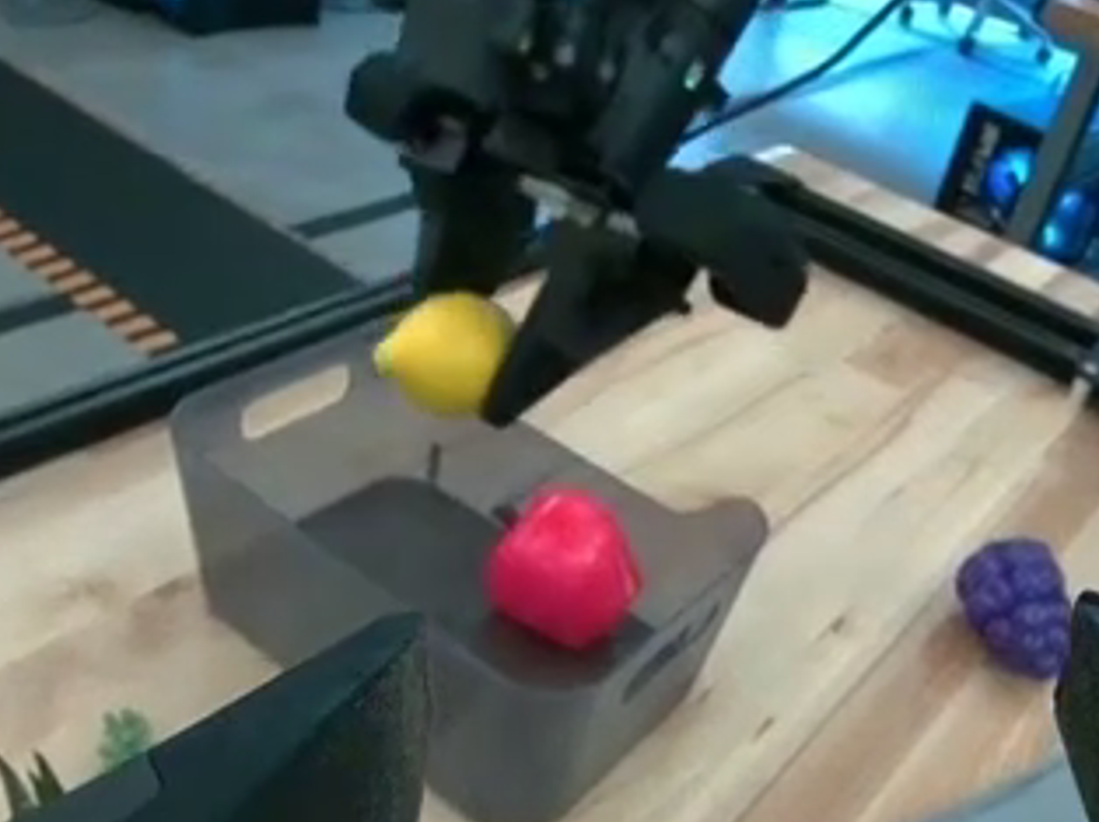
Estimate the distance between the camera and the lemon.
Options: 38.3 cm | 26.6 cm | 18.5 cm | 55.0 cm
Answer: 38.3 cm
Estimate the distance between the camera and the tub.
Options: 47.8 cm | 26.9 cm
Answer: 47.8 cm
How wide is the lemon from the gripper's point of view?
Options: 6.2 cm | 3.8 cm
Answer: 3.8 cm
